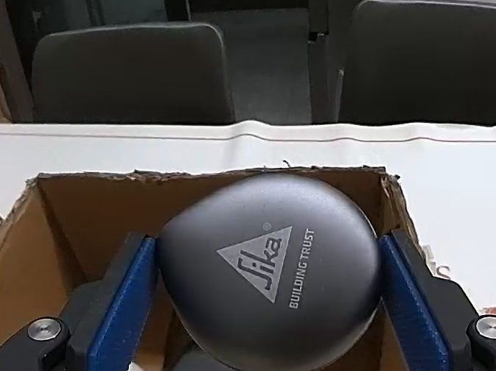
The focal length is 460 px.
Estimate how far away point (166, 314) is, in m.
0.341
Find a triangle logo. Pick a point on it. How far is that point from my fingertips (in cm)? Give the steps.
Where the fingertips would meet: at (269, 247), depth ≈ 12.9 cm
Triangle logo: at (256, 258), depth ≈ 10.0 cm
Ahead = object depth - fingertip depth = 10.0 - 12.9 = -2.9 cm
Right of the fingertips ≈ -0.3 cm
Down from the fingertips ≈ -0.6 cm
Total distance = √(ahead² + right² + down²) = √((-2.9)² + (-0.3)² + (-0.6)²) = 3.0 cm
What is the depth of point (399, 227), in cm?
22.7
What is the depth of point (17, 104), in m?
1.703
